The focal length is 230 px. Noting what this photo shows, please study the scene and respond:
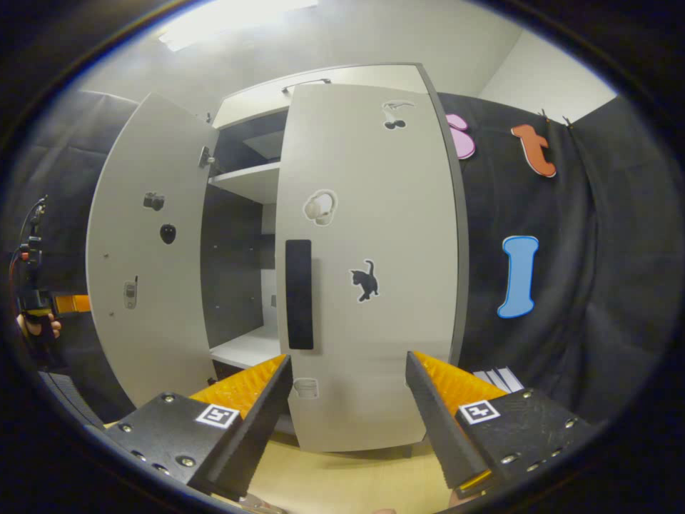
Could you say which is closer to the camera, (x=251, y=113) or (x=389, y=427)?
(x=389, y=427)

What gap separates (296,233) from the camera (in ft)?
1.085

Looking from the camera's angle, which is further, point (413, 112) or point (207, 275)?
point (207, 275)

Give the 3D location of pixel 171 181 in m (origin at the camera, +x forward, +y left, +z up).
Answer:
(0.334, 0.338, 0.171)

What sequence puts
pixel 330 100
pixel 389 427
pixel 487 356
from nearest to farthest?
pixel 389 427, pixel 330 100, pixel 487 356

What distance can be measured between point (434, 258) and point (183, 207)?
481 mm

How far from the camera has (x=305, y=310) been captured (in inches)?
11.23

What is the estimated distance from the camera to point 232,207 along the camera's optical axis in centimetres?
55.5

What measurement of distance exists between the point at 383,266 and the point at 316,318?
129mm

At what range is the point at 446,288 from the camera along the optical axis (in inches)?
11.66

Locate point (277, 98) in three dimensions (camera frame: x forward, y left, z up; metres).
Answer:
(0.399, 0.156, 0.429)

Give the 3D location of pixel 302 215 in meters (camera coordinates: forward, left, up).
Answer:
(0.331, 0.060, 0.070)

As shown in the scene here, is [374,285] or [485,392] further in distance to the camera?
[374,285]

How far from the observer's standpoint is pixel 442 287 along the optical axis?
0.974ft

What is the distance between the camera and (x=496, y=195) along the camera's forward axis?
1.982 feet

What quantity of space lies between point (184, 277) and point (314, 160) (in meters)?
0.367

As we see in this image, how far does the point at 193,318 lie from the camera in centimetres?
40.7

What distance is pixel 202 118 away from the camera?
36.2 cm

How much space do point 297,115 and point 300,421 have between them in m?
0.656

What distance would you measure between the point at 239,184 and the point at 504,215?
793 mm

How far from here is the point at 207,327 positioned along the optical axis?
0.465 metres

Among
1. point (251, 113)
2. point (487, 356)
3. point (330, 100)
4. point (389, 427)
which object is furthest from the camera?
point (487, 356)

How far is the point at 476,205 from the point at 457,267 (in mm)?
468
